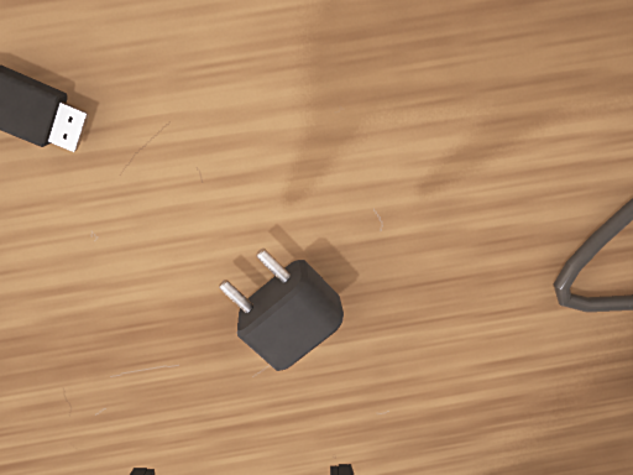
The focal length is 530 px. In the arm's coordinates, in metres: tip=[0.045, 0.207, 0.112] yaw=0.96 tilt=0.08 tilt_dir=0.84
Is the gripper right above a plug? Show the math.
Plug: pixel (38, 111)
Where the gripper would land: (255, 280)
Gap right in the image ≈ -0.065 m
Gap up in the image ≈ 0.070 m
Image right, in the arm's axes = (cos(yaw), sin(yaw)) = (cos(0.96), sin(0.96)) = (0.574, 0.819)
Image up, in the arm's axes = (-sin(yaw), cos(yaw)) = (-0.819, 0.574)
Move = gap right * image right + gap up * image up = -0.065 * (0.574, 0.819) + 0.070 * (-0.819, 0.574) = (-0.095, -0.013) m
New position = tip + move = (0.045, 0.207) + (-0.095, -0.013) = (-0.050, 0.194) m
Distance to move = sqrt((-0.095)^2 + (-0.013)^2) = 0.096 m
Lined up (within 0.02 m)? 0.096 >= 0.02, so no
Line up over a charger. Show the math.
Charger: pixel (286, 312)
Where the gripper would land: (255, 280)
Gap right in the image ≈ 0.011 m
Gap up in the image ≈ -0.001 m
Image right, in the arm's axes = (cos(yaw), sin(yaw)) = (cos(0.96), sin(0.96)) = (0.574, 0.819)
Image up, in the arm's axes = (-sin(yaw), cos(yaw)) = (-0.819, 0.574)
Move = gap right * image right + gap up * image up = 0.011 * (0.574, 0.819) + (-0.001) * (-0.819, 0.574) = (0.007, 0.008) m
New position = tip + move = (0.045, 0.207) + (0.007, 0.008) = (0.052, 0.215) m
Distance to move = sqrt(0.007^2 + 0.008^2) = 0.011 m
Lined up already (within 0.02 m)? 0.011 < 0.02, so yes
